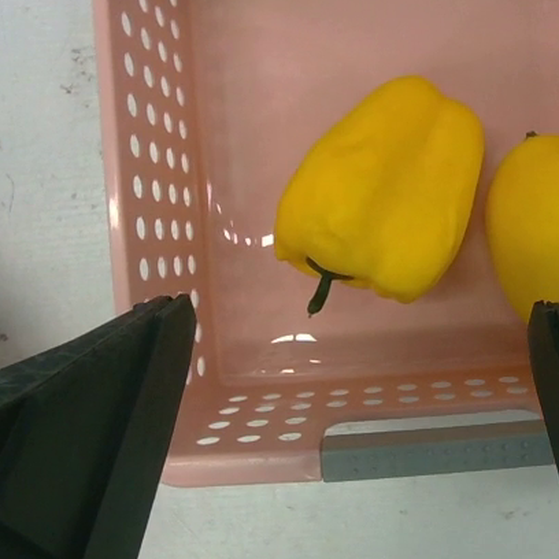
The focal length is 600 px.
Rotate the picture 90 degrees anticlockwise: which edge, top or bottom, is the yellow pepper located at column 381, row 188 now closer to?
top

From which side should air be blown at the yellow pepper located at column 381, row 188 to move it toward the photo's middle, left or right?
right

Which border of the image, left or right, is farther from the pink slatted basket located at column 555, row 25?
left

